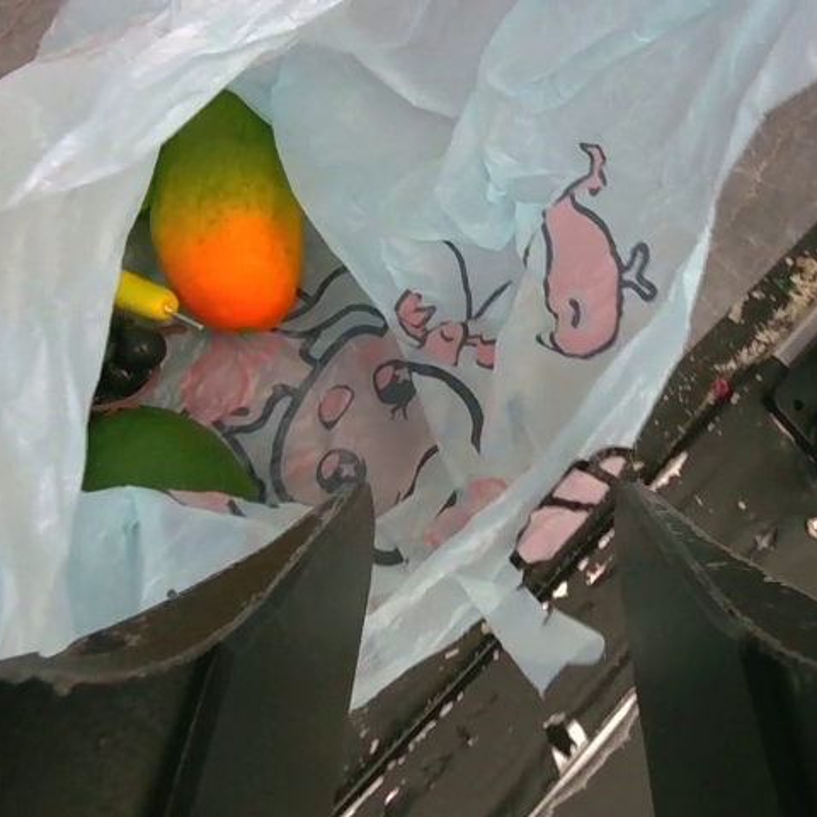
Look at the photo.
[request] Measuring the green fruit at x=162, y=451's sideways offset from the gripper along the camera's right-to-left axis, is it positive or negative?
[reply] positive
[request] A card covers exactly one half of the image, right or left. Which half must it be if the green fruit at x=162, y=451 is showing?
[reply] right
